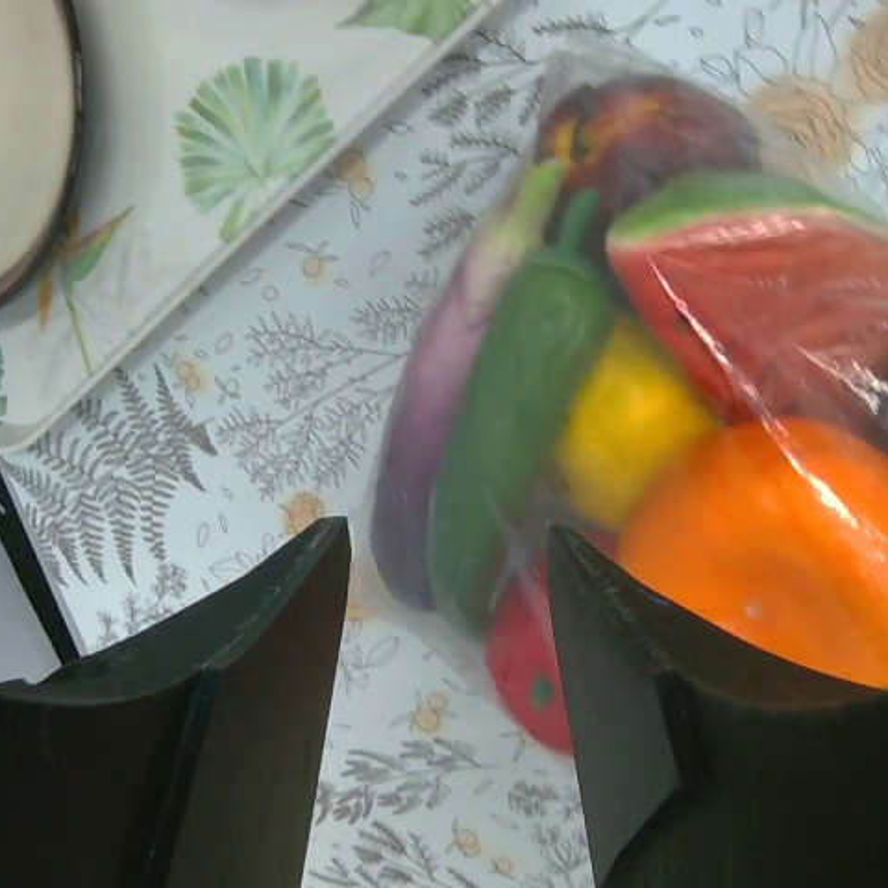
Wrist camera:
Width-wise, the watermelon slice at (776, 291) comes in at 50 mm.
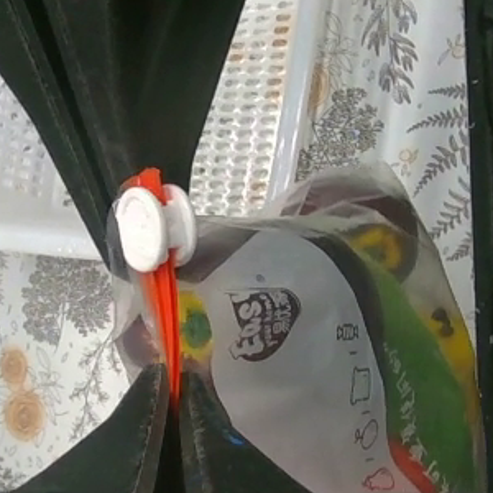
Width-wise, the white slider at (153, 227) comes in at 16 mm.
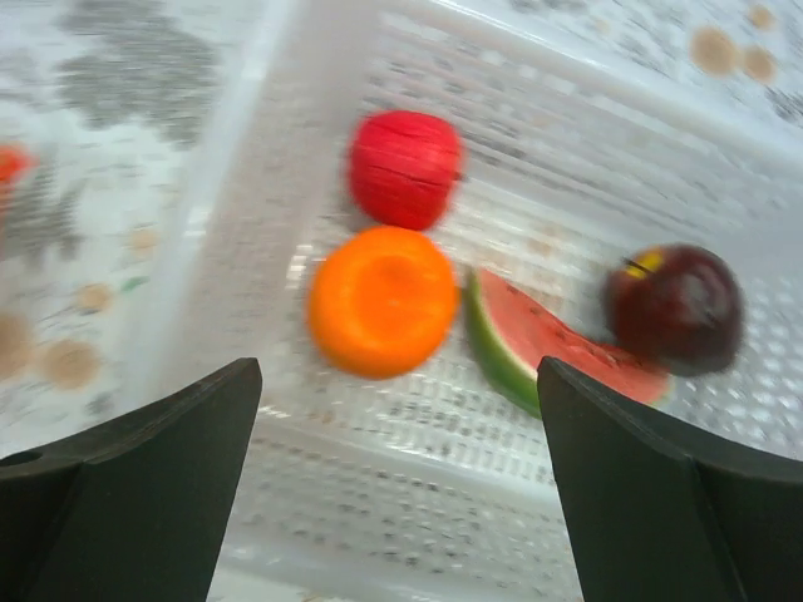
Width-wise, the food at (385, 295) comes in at 81 mm.
